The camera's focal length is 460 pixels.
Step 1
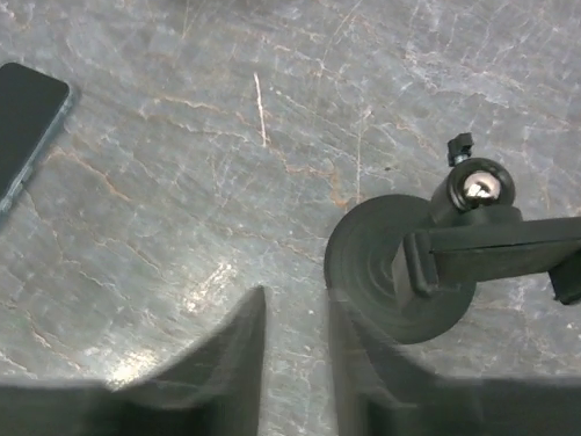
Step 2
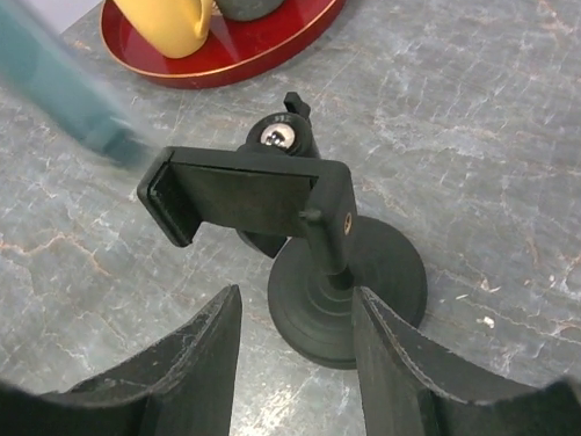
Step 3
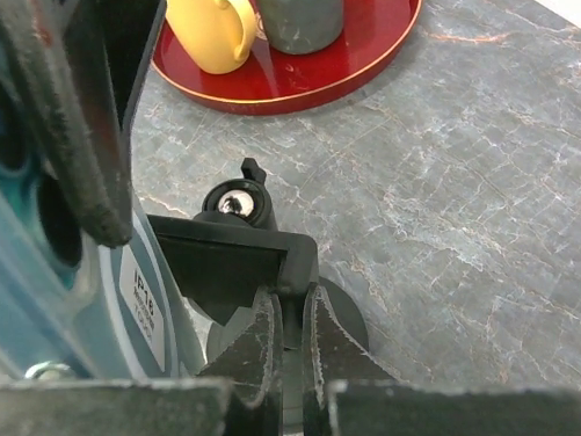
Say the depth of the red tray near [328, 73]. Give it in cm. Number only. 45.6
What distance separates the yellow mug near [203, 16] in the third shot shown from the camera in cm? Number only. 41.5
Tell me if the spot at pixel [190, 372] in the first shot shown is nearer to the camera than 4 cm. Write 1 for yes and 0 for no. 0
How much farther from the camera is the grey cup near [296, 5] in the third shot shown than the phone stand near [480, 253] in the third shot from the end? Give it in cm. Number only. 26.8
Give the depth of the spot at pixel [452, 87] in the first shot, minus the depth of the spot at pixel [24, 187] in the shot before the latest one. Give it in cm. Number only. -8.7
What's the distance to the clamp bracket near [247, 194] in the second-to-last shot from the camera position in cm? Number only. 15.9
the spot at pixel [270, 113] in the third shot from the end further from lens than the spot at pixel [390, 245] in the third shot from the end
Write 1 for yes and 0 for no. 1
